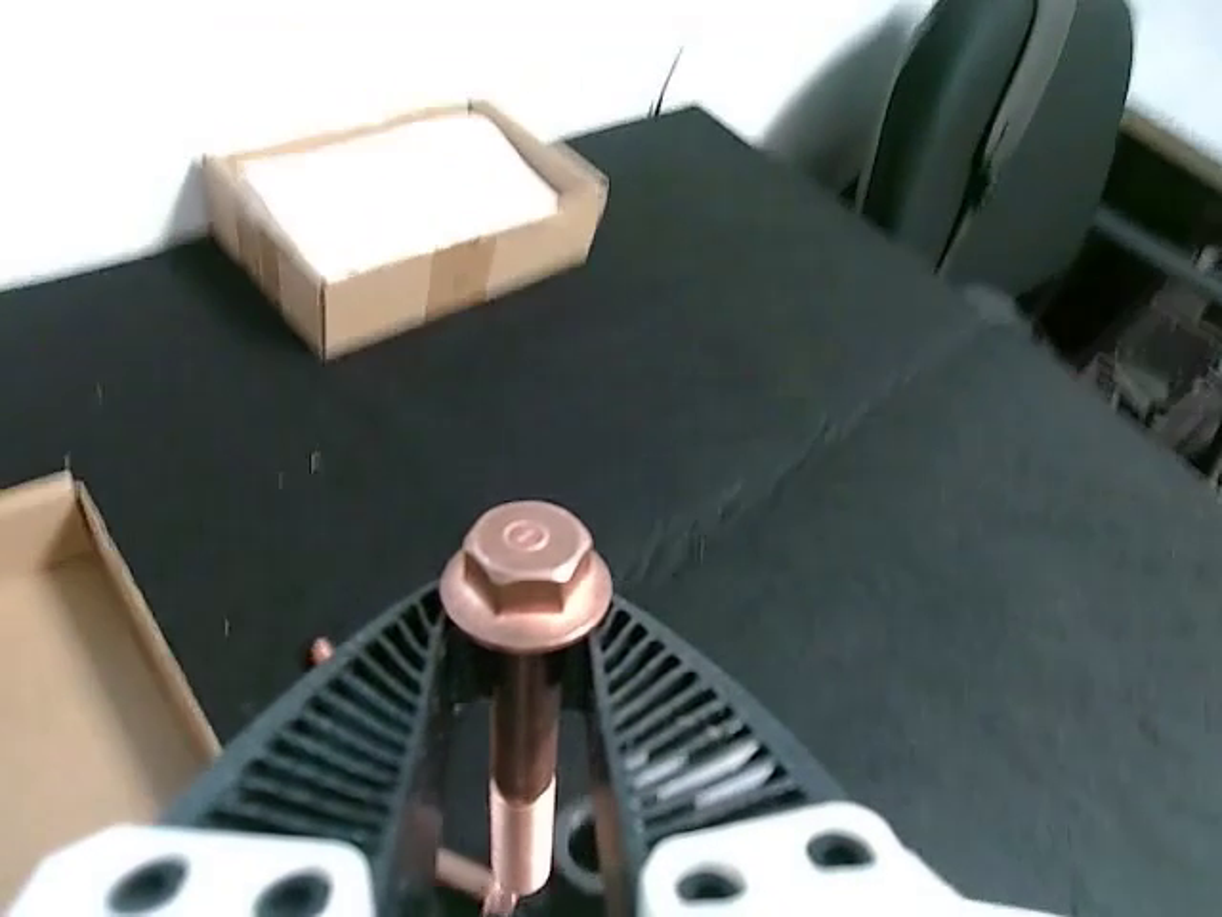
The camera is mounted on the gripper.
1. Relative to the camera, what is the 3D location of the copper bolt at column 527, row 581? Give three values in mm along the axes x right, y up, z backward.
(-8, -17, -107)
